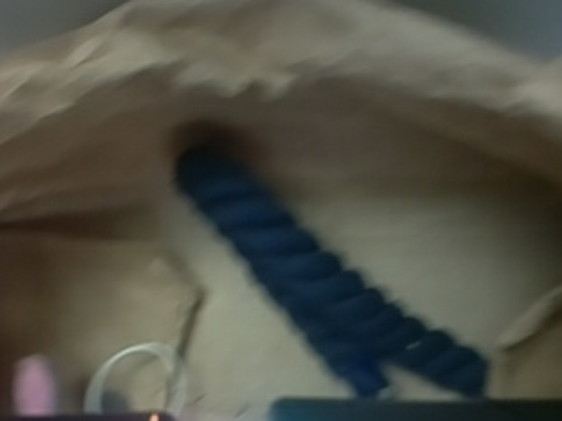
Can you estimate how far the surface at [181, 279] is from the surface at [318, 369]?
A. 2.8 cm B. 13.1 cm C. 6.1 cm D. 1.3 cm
C. 6.1 cm
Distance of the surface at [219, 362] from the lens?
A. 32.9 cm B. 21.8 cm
B. 21.8 cm
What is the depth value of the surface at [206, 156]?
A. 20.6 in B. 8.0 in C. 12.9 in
B. 8.0 in
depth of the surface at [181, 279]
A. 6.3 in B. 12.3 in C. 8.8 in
C. 8.8 in
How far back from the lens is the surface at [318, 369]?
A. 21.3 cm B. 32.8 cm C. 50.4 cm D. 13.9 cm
A. 21.3 cm
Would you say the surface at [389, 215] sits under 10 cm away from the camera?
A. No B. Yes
A. No
